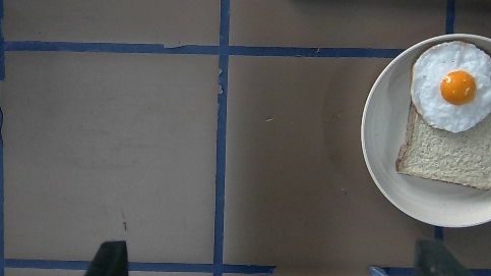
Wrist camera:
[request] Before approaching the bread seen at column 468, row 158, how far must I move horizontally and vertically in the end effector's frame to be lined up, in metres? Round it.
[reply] 0.24 metres to the right, then 0.06 metres down.
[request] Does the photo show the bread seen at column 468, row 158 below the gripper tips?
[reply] No.
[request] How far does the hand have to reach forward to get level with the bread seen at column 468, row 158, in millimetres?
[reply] 328 millimetres.
